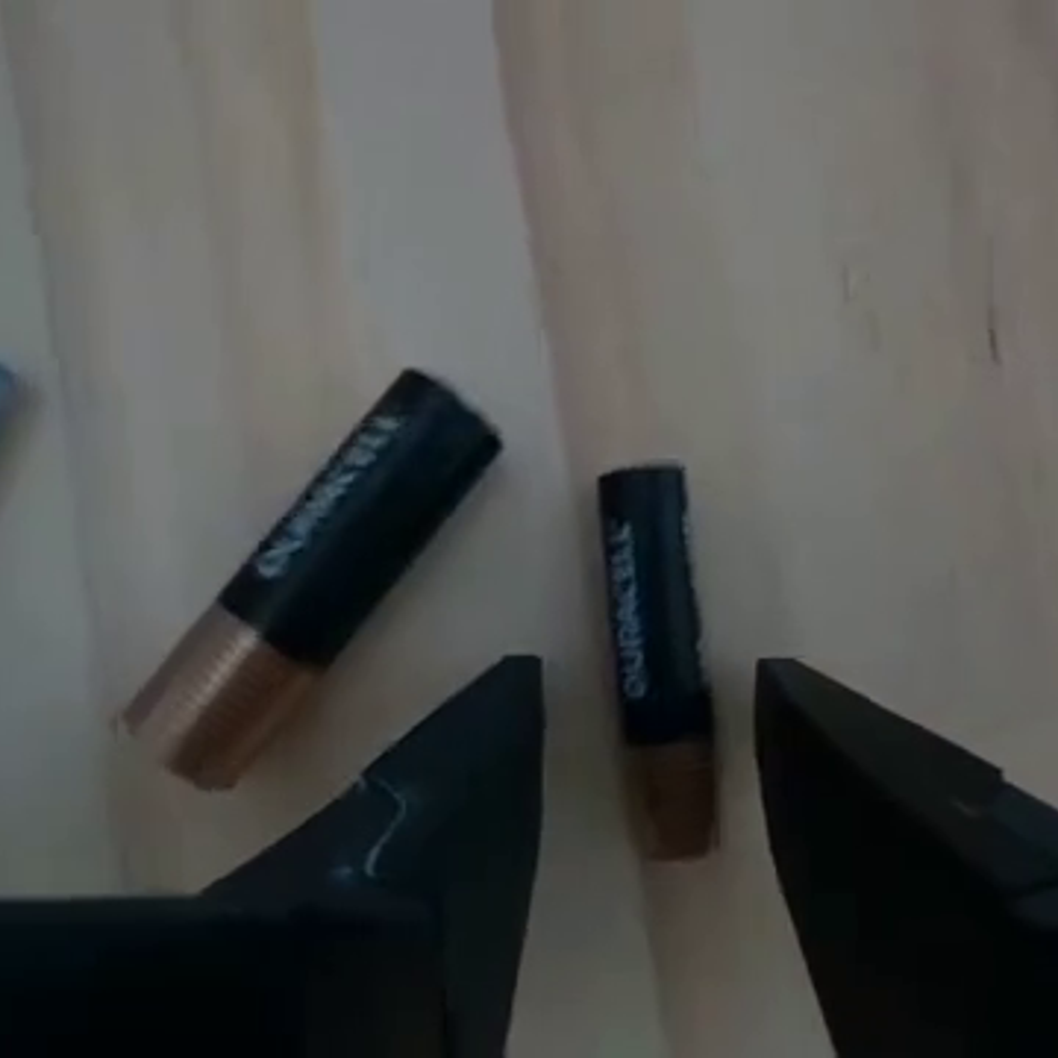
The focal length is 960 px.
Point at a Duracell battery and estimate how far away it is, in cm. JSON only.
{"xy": [236, 674], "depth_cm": 9.7}
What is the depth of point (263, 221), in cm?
11.1
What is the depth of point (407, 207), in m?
0.11
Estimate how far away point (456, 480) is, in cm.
10.2
